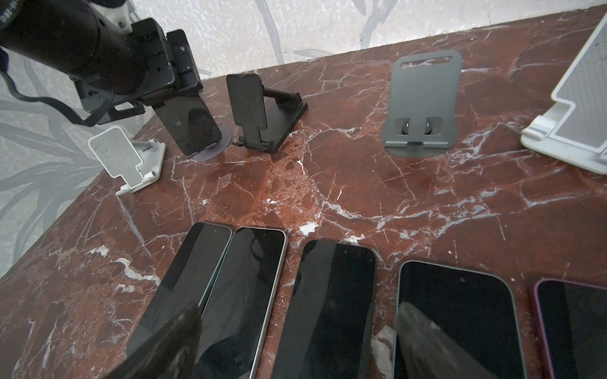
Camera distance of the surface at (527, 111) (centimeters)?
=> Around 23.1 cm.
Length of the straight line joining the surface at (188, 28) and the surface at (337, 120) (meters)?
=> Roughly 0.512 m.
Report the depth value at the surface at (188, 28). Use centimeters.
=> It's 55.9 cm away.
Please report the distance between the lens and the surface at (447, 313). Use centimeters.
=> I'd say 15.4 cm.
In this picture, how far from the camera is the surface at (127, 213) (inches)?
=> 14.6 in or so.
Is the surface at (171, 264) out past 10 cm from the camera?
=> yes
